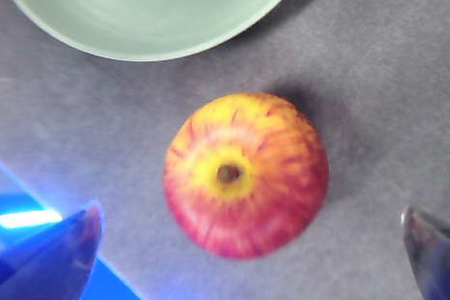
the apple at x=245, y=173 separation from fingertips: 39 mm
